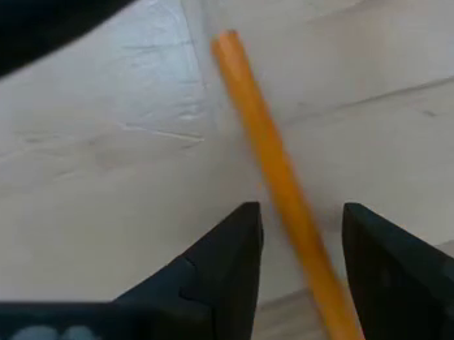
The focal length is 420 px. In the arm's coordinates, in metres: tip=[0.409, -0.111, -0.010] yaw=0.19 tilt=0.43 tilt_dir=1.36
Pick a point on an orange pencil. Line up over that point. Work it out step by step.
Orange pencil: at (275, 190)
Going straight down, the gripper lands at: (303, 223)
Gap right in the picture ≈ -0.008 m
Gap up in the picture ≈ 0.009 m
Picture right, in the arm's axes = (cos(yaw), sin(yaw)) = (cos(0.19), sin(0.19)) = (0.982, 0.189)
Picture up, in the arm's axes = (-sin(yaw), cos(yaw)) = (-0.189, 0.982)
Move = gap right · picture right + gap up · picture up = -0.008 · (0.982, 0.189) + 0.009 · (-0.189, 0.982) = (-0.010, 0.007) m
Goal = tip + move = (0.409, -0.111) + (-0.010, 0.007) = (0.399, -0.104) m
Length of the move = √((-0.010)² + 0.007²) = 0.012 m
Lined up before moving (within 0.02 m)? 0.012 < 0.02, so yes
